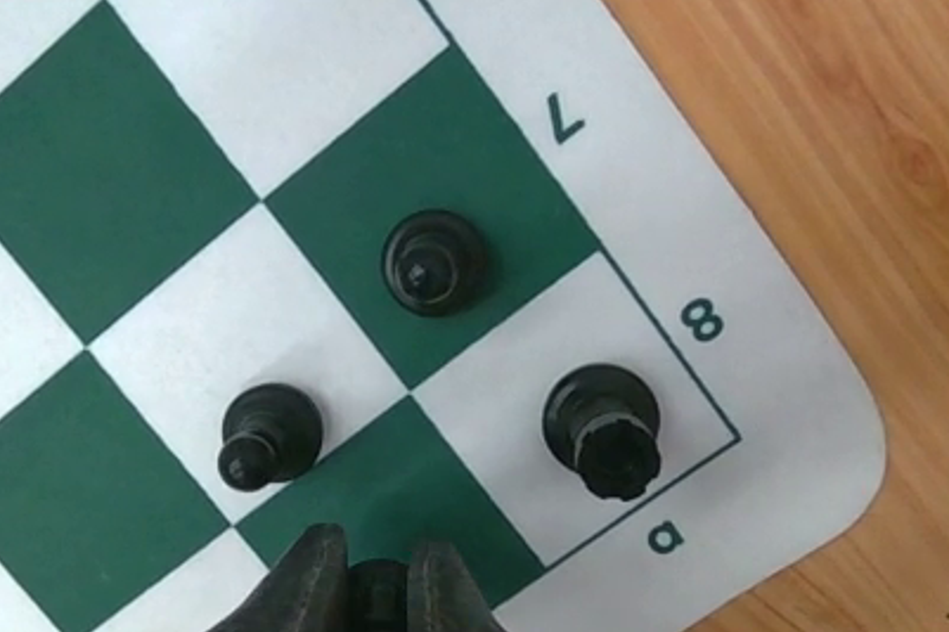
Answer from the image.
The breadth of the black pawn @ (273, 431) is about 15 mm.
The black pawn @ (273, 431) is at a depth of 153 mm.
